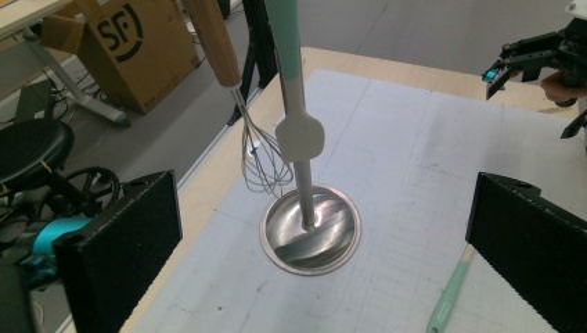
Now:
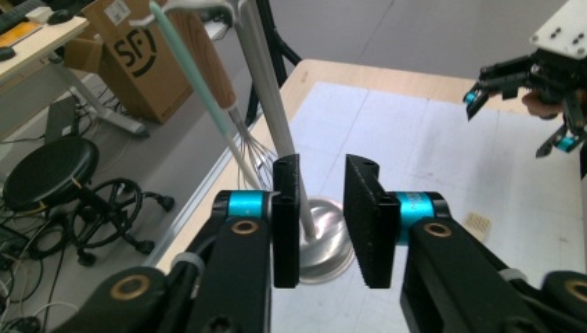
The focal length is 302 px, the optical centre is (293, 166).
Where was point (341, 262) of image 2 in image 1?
[341, 254]
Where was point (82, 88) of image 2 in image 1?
[60, 71]
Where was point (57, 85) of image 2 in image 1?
[32, 64]
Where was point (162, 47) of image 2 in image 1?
[150, 33]
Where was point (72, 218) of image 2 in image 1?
[39, 208]
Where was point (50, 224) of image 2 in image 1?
[14, 213]
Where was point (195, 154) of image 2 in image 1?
[179, 146]
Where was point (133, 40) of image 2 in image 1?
[118, 23]
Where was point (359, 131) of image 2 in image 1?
[360, 118]
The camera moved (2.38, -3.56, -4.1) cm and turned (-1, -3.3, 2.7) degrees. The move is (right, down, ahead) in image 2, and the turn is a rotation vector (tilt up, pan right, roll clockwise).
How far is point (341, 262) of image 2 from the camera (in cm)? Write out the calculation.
In image 1: (341, 254)
Lens distortion: small
Without the rotation = (341, 254) rotated by (1, 3.3, -2.7) degrees = (363, 246)
Parallax in x = 363 − 341 = 22 px
Pixels from centre = 363 − 293 = 70 px
Depth = (focal length × move right − pixels from centre × move ahead) / parallax = (302 × 2.38 − 70 × (-4.1)) / 22 = (718.76 − (-287)) / 22 = 1005.76 / 22 = 45.7 cm
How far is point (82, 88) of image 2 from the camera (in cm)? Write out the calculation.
In image 1: (60, 71)
Lens distortion: small
Without the rotation = (60, 71) rotated by (1, 3.3, -2.7) degrees = (81, 80)
Parallax in y = 80 − 88 = -8 px, too small to triangulate
Depth by eye ≈ 164.3 cm
